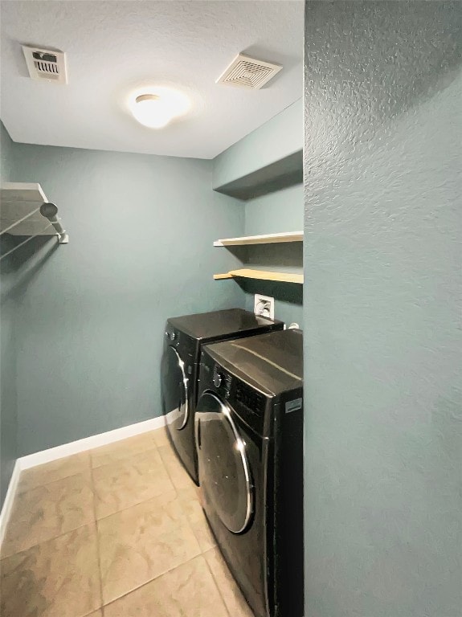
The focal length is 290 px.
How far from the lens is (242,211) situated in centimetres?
269

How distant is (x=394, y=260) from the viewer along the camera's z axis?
0.60 meters

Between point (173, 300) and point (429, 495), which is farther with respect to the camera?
point (173, 300)

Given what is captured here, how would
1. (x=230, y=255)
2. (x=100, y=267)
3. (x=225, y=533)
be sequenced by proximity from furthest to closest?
1. (x=230, y=255)
2. (x=100, y=267)
3. (x=225, y=533)

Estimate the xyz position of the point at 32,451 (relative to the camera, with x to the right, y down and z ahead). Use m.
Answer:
(-1.46, 1.05, 2.11)

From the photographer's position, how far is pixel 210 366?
4.84 ft

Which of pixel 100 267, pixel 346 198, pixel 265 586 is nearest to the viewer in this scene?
pixel 346 198

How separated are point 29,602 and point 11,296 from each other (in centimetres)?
163

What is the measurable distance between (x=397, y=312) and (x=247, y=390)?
0.68 meters

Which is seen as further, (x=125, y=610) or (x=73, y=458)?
(x=73, y=458)

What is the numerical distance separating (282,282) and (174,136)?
126 cm

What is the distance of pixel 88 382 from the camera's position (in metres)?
2.26

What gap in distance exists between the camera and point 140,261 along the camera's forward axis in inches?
91.7

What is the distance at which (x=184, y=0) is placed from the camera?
0.86 meters

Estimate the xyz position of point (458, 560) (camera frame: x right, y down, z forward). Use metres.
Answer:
(0.42, 0.46, 0.52)

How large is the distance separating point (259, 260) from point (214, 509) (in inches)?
71.9

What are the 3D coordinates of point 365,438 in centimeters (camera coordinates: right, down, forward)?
(32, 31, 69)

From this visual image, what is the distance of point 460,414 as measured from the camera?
1.65 ft

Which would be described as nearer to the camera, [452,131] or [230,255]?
[452,131]

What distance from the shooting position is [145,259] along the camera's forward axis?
235 centimetres

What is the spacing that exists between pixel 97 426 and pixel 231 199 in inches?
88.8

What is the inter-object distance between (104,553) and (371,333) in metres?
1.78

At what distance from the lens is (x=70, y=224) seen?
81.5 inches
